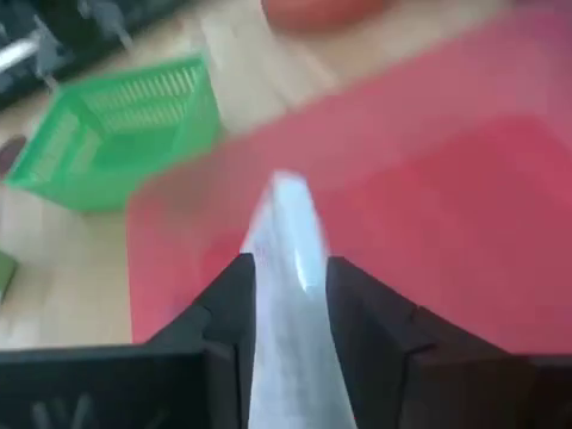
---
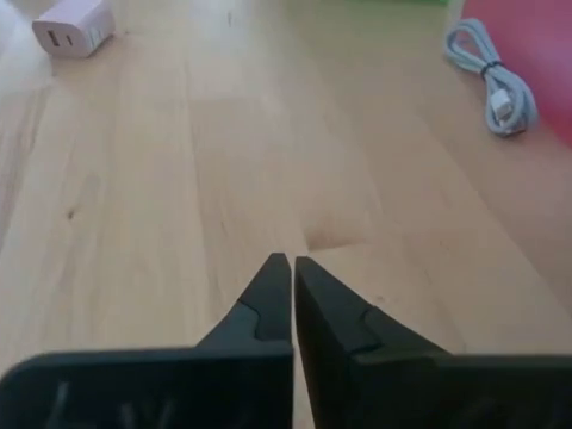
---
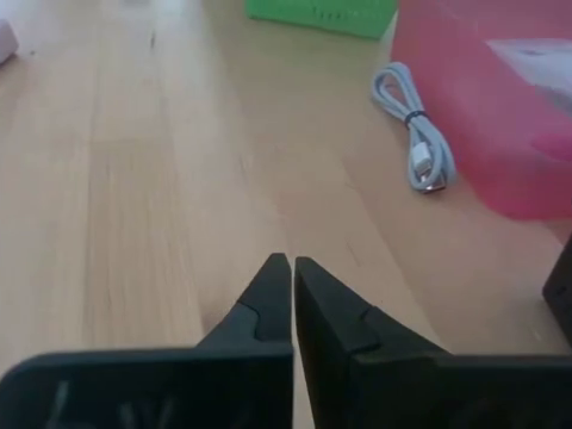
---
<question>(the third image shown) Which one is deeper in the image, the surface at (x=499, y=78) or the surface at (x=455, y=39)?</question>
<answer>surface at (x=455, y=39)</answer>
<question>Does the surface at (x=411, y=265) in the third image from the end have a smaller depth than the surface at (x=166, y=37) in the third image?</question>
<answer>Yes.</answer>
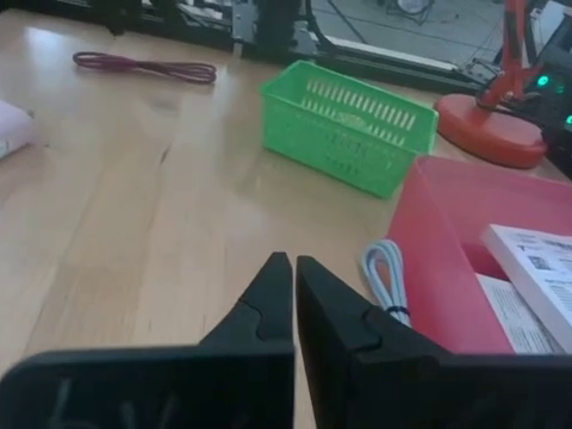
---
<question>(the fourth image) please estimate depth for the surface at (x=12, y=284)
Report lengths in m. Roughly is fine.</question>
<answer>0.19</answer>
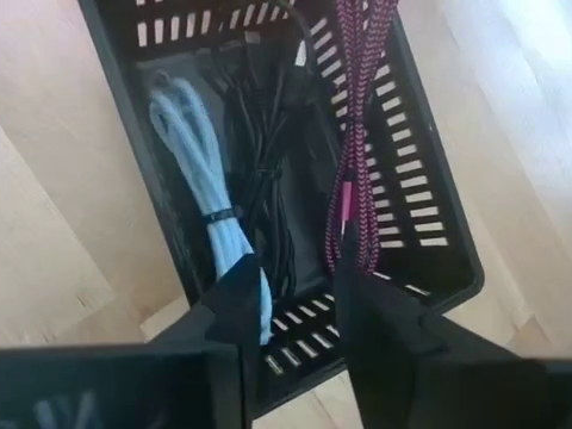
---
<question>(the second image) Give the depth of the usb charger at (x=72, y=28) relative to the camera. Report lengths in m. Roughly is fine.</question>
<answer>0.27</answer>
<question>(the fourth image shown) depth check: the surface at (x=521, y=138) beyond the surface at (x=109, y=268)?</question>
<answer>Yes.</answer>
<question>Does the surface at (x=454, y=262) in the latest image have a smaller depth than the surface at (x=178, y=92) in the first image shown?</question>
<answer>Yes.</answer>
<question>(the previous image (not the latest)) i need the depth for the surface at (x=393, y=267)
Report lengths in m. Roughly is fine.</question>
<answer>0.25</answer>
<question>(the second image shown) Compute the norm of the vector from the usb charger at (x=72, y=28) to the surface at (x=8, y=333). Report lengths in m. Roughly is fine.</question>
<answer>0.22</answer>
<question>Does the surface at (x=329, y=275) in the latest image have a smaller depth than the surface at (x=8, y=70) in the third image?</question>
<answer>Yes.</answer>
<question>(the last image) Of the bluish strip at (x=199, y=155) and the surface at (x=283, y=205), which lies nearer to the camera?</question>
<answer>bluish strip at (x=199, y=155)</answer>
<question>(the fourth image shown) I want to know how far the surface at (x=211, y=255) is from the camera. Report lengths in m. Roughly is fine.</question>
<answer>0.25</answer>
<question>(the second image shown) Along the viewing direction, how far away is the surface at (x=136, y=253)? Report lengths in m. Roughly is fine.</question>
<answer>0.17</answer>
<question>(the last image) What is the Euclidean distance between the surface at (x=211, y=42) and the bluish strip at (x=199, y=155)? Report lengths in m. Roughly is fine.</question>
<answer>0.06</answer>
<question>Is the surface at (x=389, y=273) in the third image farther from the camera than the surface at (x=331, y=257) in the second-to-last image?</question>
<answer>No.</answer>
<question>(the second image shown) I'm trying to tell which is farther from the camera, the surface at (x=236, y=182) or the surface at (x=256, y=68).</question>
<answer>surface at (x=256, y=68)</answer>
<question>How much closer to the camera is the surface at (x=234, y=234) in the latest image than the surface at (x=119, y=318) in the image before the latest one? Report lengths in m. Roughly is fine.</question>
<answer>0.06</answer>
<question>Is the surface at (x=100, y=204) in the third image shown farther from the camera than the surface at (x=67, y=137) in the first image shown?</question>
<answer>No.</answer>
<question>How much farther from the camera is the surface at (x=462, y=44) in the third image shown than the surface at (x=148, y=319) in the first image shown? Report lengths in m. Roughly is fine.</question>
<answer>0.03</answer>
